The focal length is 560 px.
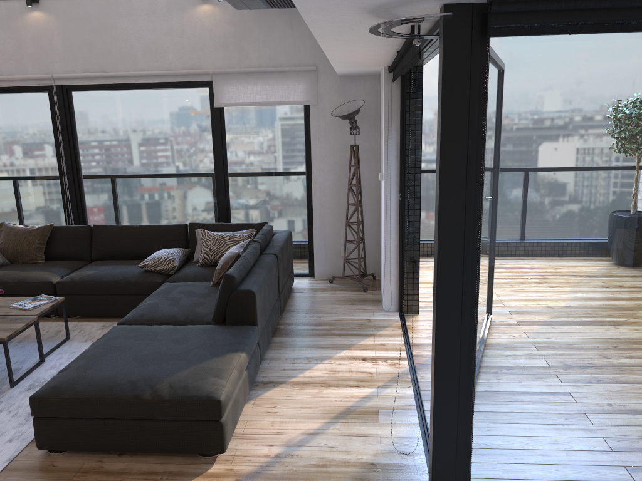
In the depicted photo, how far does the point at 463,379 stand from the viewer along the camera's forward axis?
7.30ft

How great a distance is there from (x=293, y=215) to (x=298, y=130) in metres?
0.87

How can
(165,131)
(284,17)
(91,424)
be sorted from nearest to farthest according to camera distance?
1. (91,424)
2. (284,17)
3. (165,131)

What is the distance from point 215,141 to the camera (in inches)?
224

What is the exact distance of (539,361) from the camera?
2219 millimetres

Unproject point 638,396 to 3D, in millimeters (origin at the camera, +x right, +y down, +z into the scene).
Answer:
(1270, 589, 2223)

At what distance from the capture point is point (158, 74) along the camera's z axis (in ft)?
18.0

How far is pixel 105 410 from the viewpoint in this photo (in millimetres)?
2779

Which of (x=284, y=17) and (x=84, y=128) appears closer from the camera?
(x=284, y=17)

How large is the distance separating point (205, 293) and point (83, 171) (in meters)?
2.58

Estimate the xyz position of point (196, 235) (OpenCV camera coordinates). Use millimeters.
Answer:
(-1187, -132, 5301)

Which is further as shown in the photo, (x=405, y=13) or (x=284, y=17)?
(x=284, y=17)

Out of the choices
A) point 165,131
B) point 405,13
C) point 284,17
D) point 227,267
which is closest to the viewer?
point 405,13

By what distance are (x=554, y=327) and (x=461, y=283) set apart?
16.6 inches

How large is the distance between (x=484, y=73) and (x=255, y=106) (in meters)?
3.84

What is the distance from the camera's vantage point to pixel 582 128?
2.00m

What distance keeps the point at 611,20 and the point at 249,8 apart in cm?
289

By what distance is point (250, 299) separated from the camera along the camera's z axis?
3667mm

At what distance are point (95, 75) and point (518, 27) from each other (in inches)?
188

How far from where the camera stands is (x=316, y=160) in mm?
5608

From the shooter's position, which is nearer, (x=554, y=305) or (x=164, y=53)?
(x=554, y=305)

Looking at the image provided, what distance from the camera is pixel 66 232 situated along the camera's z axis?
5.48 metres

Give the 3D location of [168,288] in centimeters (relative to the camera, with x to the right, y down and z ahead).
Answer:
(-121, 31, 442)
